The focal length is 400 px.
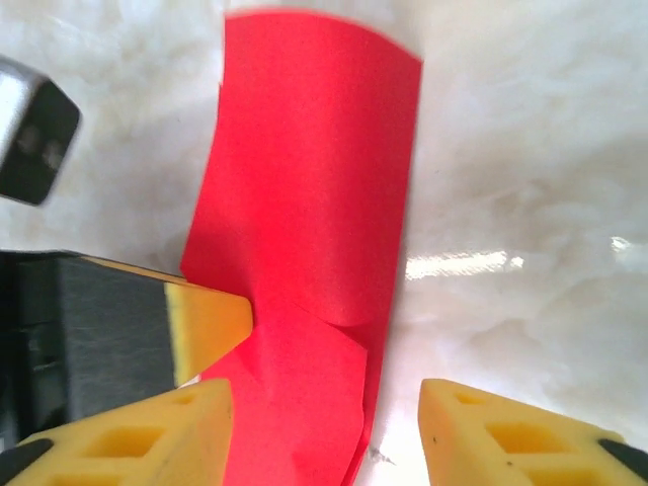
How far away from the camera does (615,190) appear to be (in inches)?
4.47

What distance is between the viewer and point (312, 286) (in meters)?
0.152

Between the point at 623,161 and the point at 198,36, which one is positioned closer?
the point at 623,161

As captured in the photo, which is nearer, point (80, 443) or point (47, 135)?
point (80, 443)

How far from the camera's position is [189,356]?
132mm

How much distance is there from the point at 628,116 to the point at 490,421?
98mm

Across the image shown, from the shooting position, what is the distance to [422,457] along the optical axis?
141 mm

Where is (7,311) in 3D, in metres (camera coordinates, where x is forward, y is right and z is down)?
(0.109, -0.088, 0.018)

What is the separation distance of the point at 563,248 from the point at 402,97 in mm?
73

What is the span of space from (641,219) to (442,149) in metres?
0.061

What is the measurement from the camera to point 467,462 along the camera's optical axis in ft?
0.210

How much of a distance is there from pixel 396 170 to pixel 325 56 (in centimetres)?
5.0

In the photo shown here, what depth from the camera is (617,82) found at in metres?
0.113

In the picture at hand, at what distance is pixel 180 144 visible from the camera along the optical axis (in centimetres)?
19.5

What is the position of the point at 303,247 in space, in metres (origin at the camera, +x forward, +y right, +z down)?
(0.152, -0.008, 0.000)

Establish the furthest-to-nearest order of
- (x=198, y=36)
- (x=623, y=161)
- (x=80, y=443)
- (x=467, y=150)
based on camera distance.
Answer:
(x=198, y=36), (x=467, y=150), (x=623, y=161), (x=80, y=443)

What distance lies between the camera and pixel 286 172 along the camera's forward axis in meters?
0.155
